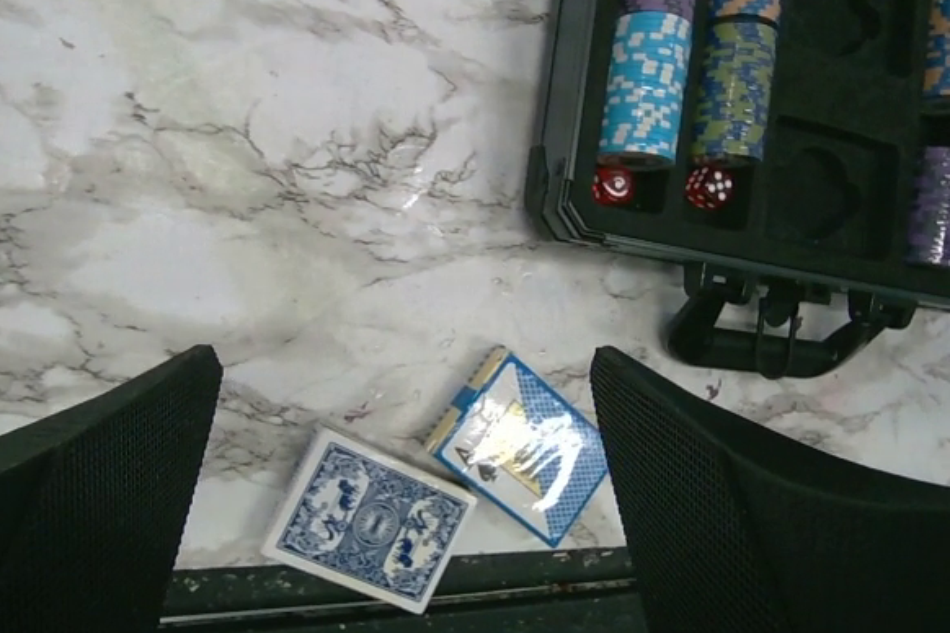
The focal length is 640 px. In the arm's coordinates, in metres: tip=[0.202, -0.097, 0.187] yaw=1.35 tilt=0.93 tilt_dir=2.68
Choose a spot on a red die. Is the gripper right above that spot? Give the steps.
Red die: at (709, 186)
Spot straight below the gripper: (310, 324)
Error right in the image ~ 0.198 m
Error up in the image ~ 0.070 m
Image right, in the arm's axes = (cos(yaw), sin(yaw)) = (cos(1.35), sin(1.35)) = (0.219, 0.976)
Image up, in the arm's axes = (-sin(yaw), cos(yaw)) = (-0.976, 0.219)
Move = error right * image right + error up * image up = 0.198 * (0.219, 0.976) + 0.070 * (-0.976, 0.219) = (-0.025, 0.209) m
Goal = tip + move = (0.202, -0.097) + (-0.025, 0.209) = (0.177, 0.112) m
Length of the move = sqrt((-0.025)**2 + 0.209**2) = 0.210 m
Lined up (within 0.02 m)? 0.210 >= 0.02, so no
